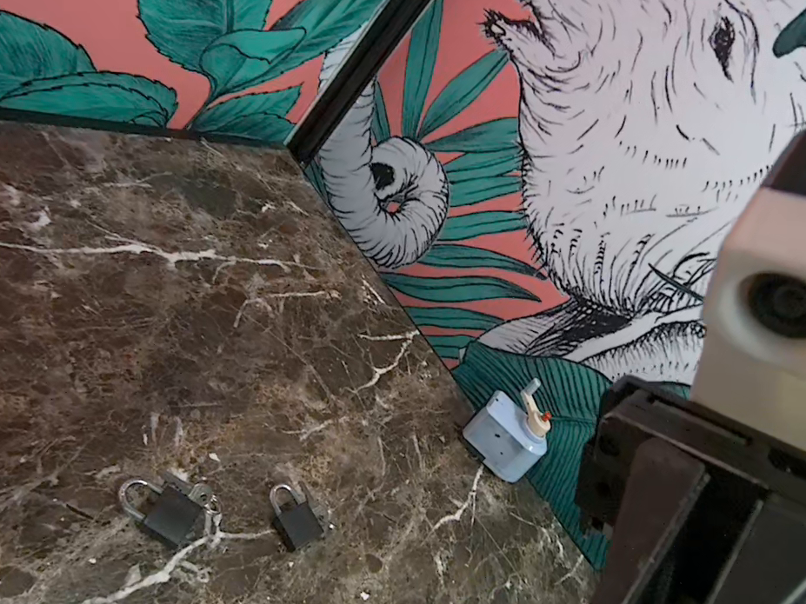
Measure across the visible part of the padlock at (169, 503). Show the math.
Physical size ≈ 5.1 cm
Edge pixels: (133, 479), (198, 522)
Apparent size = √((198 - 133)² + (522 - 479)²) = 78 px
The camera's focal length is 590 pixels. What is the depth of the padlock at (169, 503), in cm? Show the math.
Distance from the camera = focal length × physical size / apparent size = 590 × 5.1 / 78 = 38.6 cm
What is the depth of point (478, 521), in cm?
63.4
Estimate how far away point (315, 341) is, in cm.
61.3
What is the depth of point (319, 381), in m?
0.58
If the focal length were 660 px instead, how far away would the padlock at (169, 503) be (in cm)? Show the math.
Distance from the camera = focal length × physical size / apparent size = 660 × 5.1 / 78 = 43.2 cm
